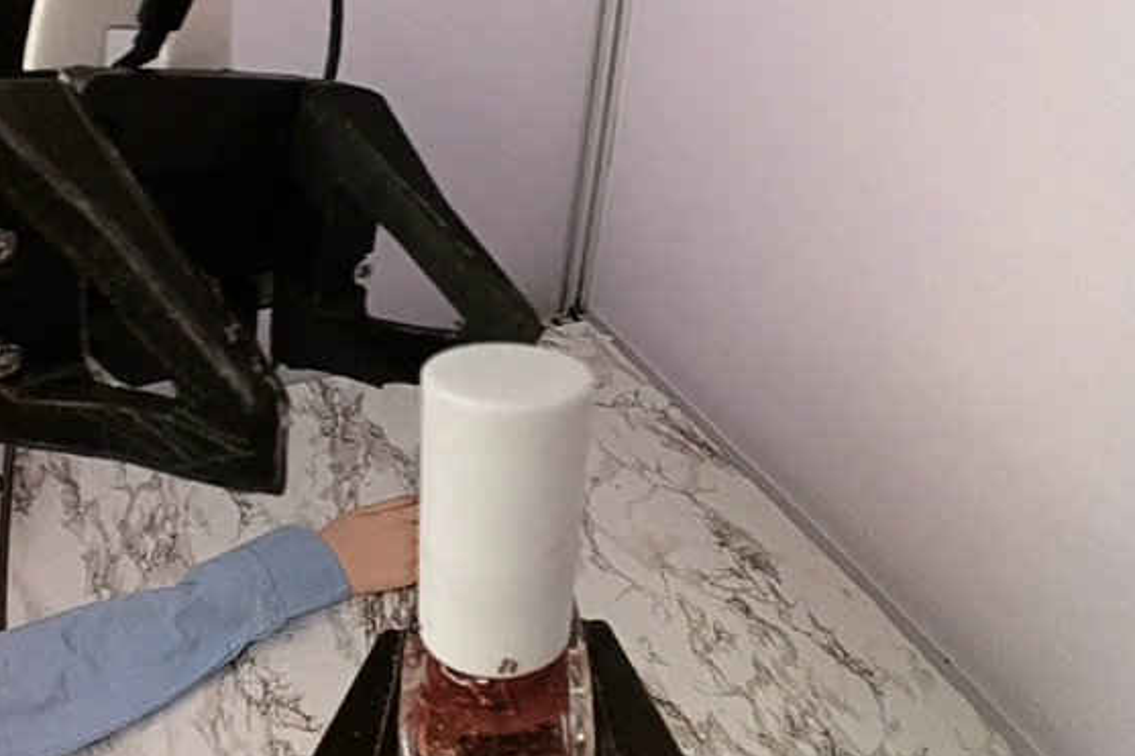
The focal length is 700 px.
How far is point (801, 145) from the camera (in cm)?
59.1
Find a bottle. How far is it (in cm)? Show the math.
Location: (494, 710)
Edge pixels: (420, 569), (575, 569)
Size in the image = 575 - 420 = 155 px
Real size ≈ 1.5 cm
Depth = focal length · real size / size in the image = 700 · 1.5 / 155 = 6.8 cm
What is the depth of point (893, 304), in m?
0.529
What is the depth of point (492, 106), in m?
0.782
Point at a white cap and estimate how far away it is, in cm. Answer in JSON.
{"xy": [508, 408], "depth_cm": 5.8}
